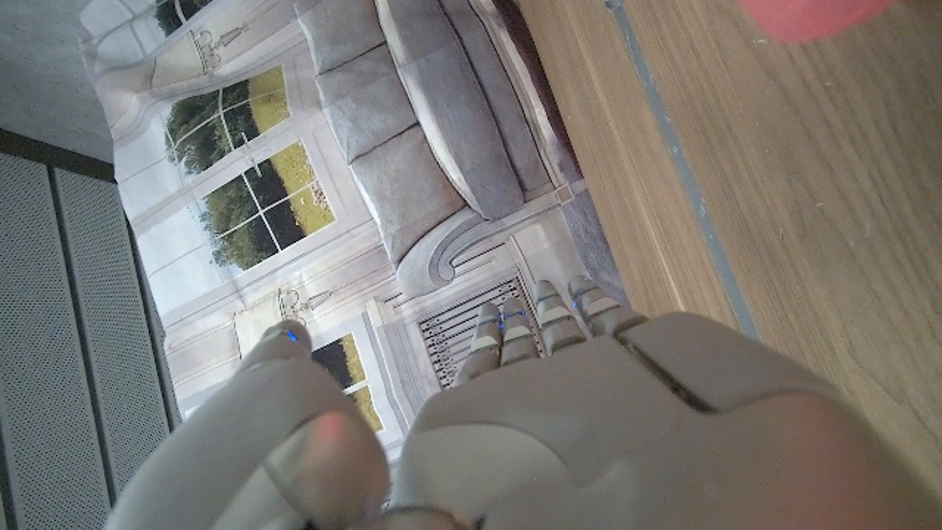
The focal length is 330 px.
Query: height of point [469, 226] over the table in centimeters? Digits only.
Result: 21.2
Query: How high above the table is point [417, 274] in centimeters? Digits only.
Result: 32.9
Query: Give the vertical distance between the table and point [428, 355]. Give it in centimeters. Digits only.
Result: 35.0
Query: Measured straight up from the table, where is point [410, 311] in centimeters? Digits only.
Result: 36.1
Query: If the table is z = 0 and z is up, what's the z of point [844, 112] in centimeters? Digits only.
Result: 0.0
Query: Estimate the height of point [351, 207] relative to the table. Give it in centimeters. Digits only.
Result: 41.8
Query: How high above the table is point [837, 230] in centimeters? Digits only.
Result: 0.0
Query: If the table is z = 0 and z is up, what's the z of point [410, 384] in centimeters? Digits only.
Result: 39.6
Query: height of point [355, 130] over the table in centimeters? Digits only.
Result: 35.9
